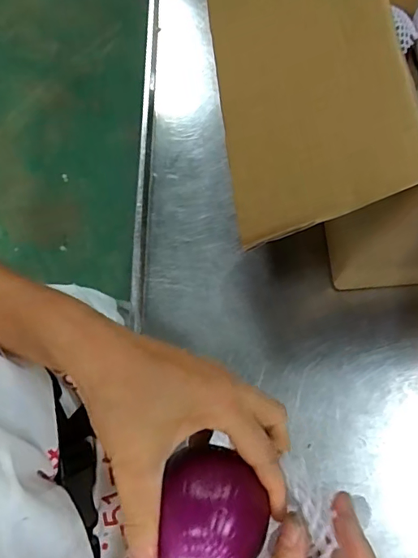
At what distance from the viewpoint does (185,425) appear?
0.809 feet

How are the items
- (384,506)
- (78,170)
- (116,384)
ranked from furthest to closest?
(78,170), (384,506), (116,384)

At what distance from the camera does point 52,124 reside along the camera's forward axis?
5.156 ft

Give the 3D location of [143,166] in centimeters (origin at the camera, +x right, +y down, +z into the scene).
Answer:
(-8.2, -14.1, 58.9)

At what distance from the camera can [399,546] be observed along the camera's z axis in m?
0.453

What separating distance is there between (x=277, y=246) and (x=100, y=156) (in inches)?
44.56

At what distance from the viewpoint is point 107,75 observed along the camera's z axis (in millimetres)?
1586

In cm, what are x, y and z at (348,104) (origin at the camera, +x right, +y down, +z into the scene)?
(9.6, -11.9, 31.0)

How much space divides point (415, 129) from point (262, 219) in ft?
0.391

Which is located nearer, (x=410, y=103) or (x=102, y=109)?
(x=410, y=103)

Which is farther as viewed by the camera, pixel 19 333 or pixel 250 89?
pixel 250 89

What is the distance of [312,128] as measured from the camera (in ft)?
1.075

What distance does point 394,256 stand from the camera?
1.343ft

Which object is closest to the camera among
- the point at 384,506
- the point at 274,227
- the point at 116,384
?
the point at 116,384

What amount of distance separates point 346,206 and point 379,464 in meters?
0.310

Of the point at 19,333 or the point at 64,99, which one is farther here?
the point at 64,99

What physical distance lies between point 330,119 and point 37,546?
0.303 metres

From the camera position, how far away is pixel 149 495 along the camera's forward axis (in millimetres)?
239

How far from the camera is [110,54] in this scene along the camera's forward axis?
159.7 cm

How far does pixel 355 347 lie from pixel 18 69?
5.205 feet

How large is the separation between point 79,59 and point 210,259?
54.12 inches

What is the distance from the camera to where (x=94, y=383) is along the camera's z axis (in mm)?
247

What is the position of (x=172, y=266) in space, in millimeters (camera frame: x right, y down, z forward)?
(-41, -15, 543)
